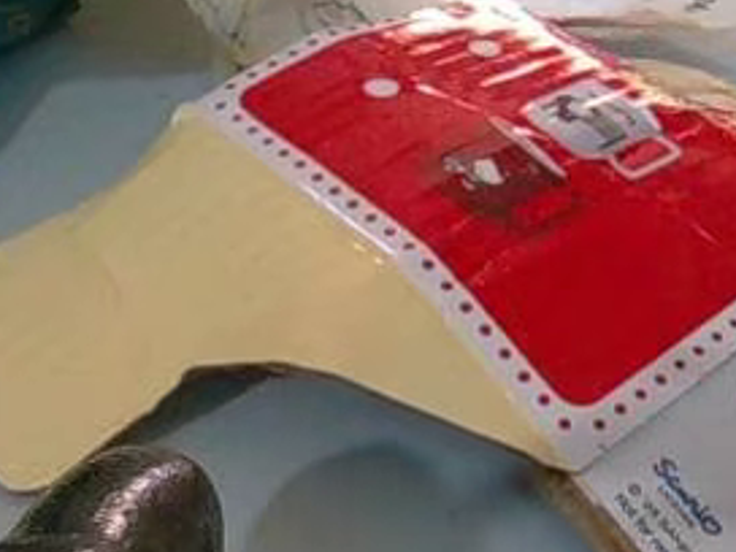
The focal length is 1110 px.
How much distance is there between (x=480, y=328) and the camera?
0.14 metres

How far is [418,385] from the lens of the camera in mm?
131

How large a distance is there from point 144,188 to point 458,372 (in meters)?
0.06

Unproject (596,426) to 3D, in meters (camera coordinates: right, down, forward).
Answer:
(0.027, 0.018, 0.129)

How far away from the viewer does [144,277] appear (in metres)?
0.15

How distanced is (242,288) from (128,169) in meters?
0.04

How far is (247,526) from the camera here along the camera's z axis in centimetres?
12.8

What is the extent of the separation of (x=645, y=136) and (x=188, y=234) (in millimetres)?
67

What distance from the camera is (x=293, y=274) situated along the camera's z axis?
5.72 inches

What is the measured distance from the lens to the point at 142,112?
18.9 centimetres

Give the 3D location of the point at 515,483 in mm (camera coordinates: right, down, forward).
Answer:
(18, 26, 136)

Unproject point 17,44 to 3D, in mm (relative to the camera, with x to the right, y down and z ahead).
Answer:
(-58, -38, 197)

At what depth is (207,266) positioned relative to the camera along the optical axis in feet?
0.48

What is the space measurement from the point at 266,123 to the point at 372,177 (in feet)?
0.06

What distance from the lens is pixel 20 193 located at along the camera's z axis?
170mm

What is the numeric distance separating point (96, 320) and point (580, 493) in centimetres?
6.4

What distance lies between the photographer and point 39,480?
129 mm
